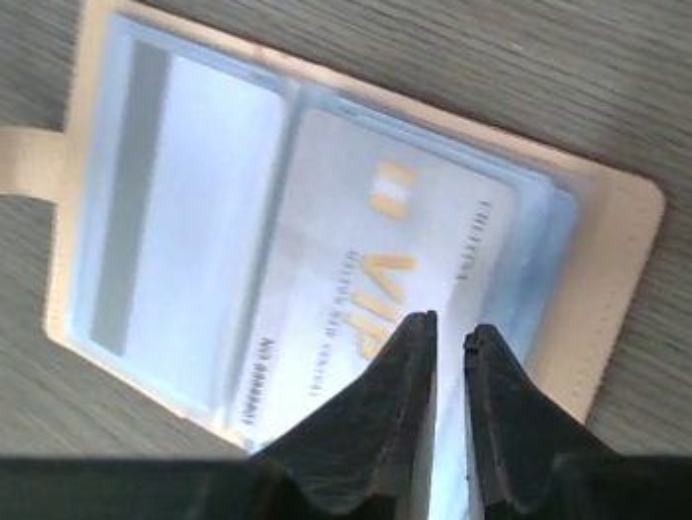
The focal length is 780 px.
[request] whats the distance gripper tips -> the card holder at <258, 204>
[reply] I'd put it at 2.5 inches.
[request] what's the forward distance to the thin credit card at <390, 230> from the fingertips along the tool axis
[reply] It's 1.2 inches.
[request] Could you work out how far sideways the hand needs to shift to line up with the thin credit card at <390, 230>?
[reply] It comes to 0.5 inches to the left.
